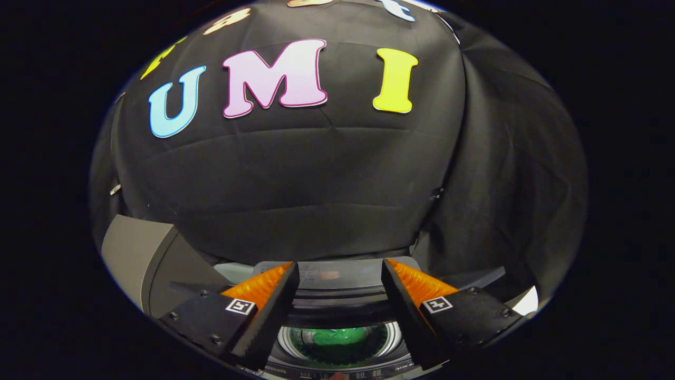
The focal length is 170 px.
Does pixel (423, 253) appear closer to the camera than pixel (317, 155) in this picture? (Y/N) N
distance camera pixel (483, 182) 53.0 cm
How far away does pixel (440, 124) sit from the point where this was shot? 57.6 cm
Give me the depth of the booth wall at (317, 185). 67.2 cm
